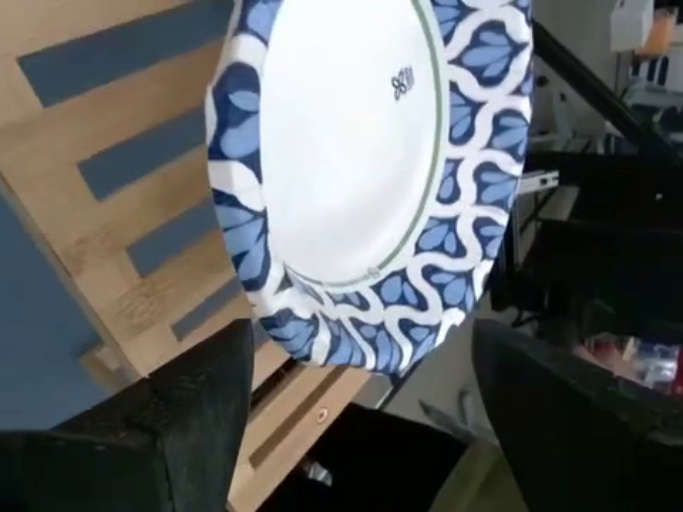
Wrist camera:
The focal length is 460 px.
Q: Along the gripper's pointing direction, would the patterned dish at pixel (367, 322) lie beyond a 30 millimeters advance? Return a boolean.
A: true
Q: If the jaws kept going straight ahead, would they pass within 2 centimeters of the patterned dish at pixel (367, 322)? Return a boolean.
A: false
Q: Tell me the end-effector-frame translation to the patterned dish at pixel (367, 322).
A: right: 8 millimeters, down: 30 millimeters, forward: 67 millimeters
